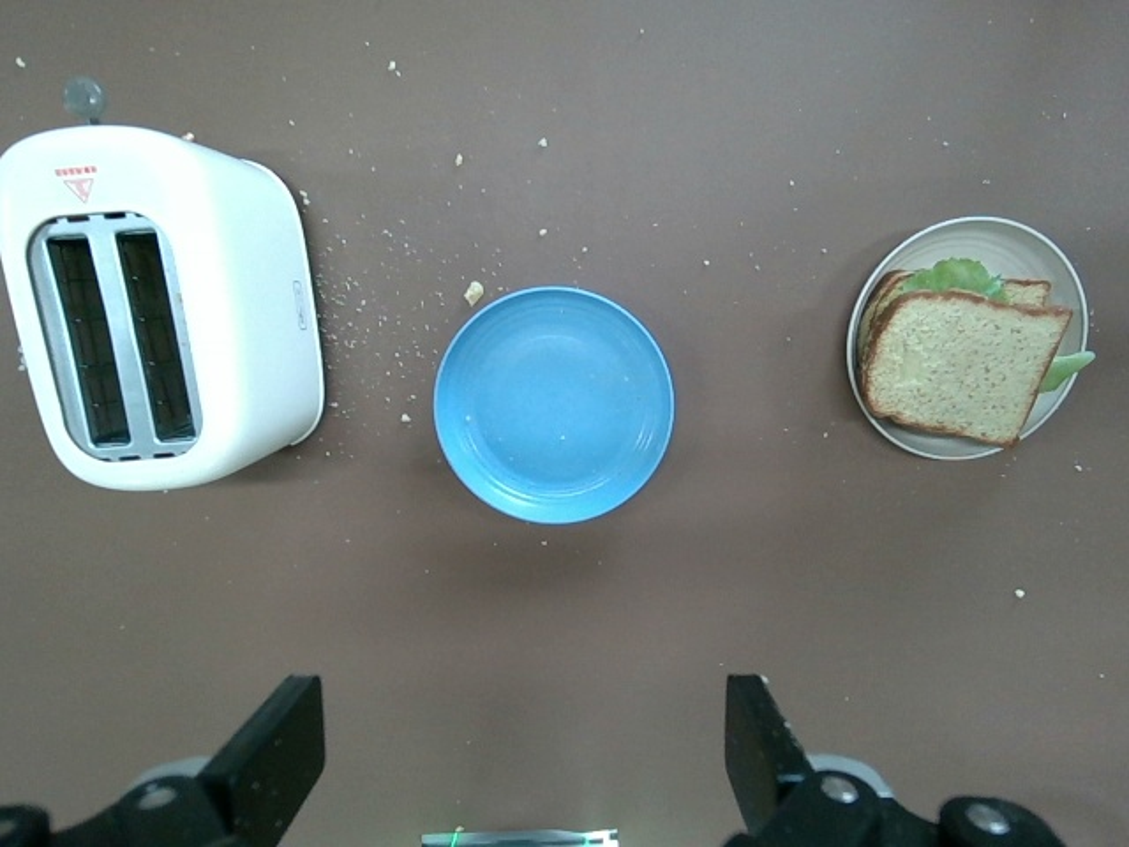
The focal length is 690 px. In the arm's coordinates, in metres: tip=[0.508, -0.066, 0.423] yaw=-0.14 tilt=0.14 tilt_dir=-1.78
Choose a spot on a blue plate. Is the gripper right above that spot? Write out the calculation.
Blue plate: pixel (554, 392)
Where the gripper would land: (562, 389)
Error right in the image ≈ -0.007 m
Error up in the image ≈ -0.002 m
Image right, in the arm's axes = (cos(yaw), sin(yaw)) = (cos(-0.14), sin(-0.14)) = (0.990, -0.140)
Image up, in the arm's axes = (-sin(yaw), cos(yaw)) = (0.140, 0.990)
Move = error right · image right + error up · image up = -0.007 · (0.990, -0.140) + (-0.002) · (0.140, 0.990) = (-0.007, -0.001) m
Goal = tip + move = (0.508, -0.066) + (-0.007, -0.001) = (0.501, -0.067) m
Distance to move = √((-0.007)² + (-0.001)²) = 0.007 m
Lined up (within 0.02 m)? 0.007 < 0.02, so yes
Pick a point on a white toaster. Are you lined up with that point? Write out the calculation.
White toaster: pixel (154, 247)
Where the gripper would land: (562, 389)
Error right in the image ≈ -0.256 m
Error up in the image ≈ 0.117 m
Image right, in the arm's axes = (cos(yaw), sin(yaw)) = (cos(-0.14), sin(-0.14)) = (0.990, -0.140)
Image up, in the arm's axes = (-sin(yaw), cos(yaw)) = (0.140, 0.990)
Move = error right · image right + error up · image up = -0.256 · (0.990, -0.140) + 0.117 · (0.140, 0.990) = (-0.237, 0.152) m
Goal = tip + move = (0.508, -0.066) + (-0.237, 0.152) = (0.271, 0.086) m
Distance to move = √((-0.237)² + 0.152²) = 0.282 m
Lined up (within 0.02 m)? 0.282 ≥ 0.02, so no
